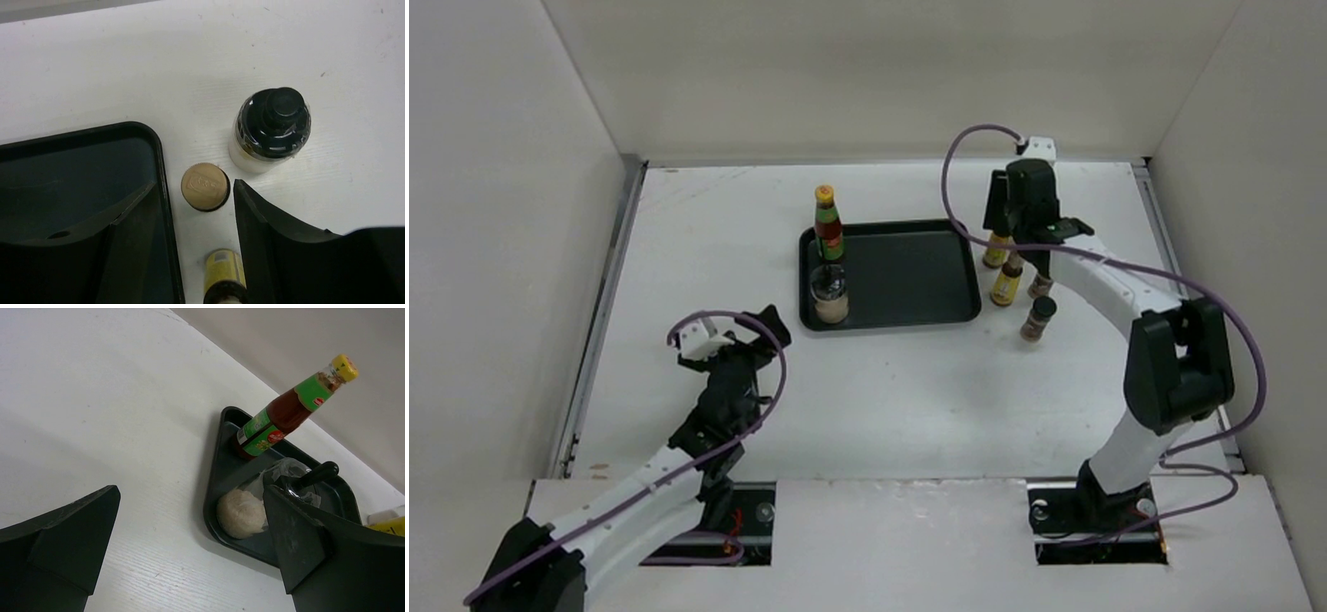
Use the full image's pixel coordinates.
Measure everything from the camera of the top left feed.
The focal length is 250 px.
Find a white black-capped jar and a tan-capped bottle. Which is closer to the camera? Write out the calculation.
White black-capped jar: at (271, 129), depth ≈ 18.4 cm
Tan-capped bottle: at (204, 186), depth ≈ 13.9 cm
Compare the depths: 13.9 < 18.4
Answer: tan-capped bottle
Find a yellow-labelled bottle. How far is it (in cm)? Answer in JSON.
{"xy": [224, 271], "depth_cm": 20.6}
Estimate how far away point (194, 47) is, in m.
0.330
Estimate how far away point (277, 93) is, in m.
0.164
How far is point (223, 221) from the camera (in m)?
0.290
